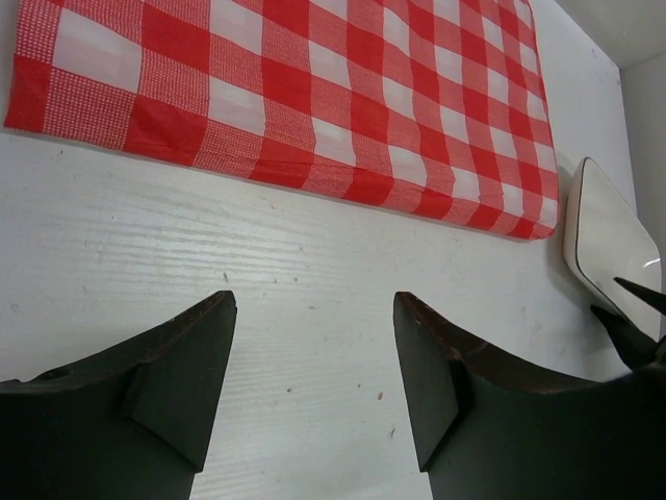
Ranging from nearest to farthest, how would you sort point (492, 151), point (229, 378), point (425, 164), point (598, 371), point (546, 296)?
point (229, 378) < point (425, 164) < point (492, 151) < point (546, 296) < point (598, 371)

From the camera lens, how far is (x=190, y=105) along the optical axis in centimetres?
19.1

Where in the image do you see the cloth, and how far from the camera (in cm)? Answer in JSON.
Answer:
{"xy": [312, 82], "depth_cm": 24.9}

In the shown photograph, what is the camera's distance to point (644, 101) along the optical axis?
27.66 inches

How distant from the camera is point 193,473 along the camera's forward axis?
0.108 metres

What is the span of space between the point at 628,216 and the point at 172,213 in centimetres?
62.4

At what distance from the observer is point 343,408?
250mm

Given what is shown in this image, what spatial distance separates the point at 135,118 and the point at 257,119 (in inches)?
2.36

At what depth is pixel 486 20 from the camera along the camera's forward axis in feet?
1.283

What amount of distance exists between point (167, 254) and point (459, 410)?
0.163m

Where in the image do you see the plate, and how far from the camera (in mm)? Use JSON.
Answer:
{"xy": [609, 244], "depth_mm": 541}

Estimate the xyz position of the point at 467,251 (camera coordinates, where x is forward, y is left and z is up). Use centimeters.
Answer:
(34.7, -11.3, 0.4)

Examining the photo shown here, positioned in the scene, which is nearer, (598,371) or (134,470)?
(134,470)

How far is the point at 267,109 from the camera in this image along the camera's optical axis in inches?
8.69

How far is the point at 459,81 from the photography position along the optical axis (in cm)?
35.2

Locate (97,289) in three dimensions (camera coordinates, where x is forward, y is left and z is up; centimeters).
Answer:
(17.9, 10.5, -1.5)

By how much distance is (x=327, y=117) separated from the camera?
249mm

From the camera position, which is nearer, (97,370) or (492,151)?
(97,370)

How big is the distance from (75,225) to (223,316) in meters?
0.091
